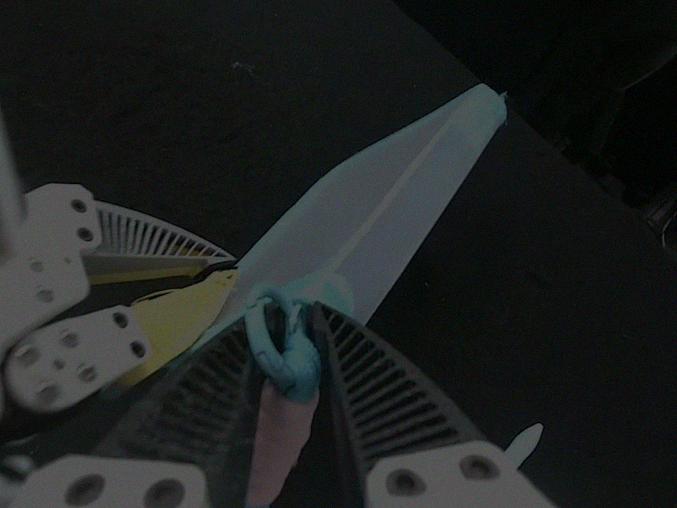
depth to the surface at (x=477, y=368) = 30.4 cm
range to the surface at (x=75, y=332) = 14.0 cm
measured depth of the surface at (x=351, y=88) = 41.1 cm
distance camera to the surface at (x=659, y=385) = 33.4 cm
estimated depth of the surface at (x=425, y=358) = 29.8 cm
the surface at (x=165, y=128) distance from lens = 34.0 cm
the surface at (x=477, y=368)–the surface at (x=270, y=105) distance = 25.0 cm
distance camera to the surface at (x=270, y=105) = 37.7 cm
